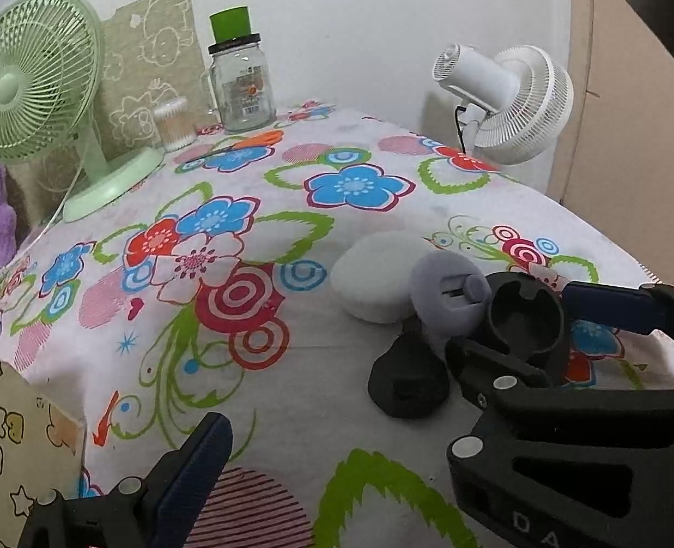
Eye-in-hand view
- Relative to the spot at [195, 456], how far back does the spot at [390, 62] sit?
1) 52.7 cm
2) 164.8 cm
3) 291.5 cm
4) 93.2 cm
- 1
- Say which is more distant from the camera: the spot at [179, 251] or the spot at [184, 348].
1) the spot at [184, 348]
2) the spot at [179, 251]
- 2
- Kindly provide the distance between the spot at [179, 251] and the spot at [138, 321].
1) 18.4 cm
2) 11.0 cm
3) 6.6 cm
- 3
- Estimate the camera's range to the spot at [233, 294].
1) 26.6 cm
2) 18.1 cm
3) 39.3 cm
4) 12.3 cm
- 2
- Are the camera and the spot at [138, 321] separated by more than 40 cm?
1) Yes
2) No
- 2
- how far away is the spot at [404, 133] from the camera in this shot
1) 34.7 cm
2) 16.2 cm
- 1
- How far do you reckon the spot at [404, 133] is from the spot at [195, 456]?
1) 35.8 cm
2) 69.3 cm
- 1
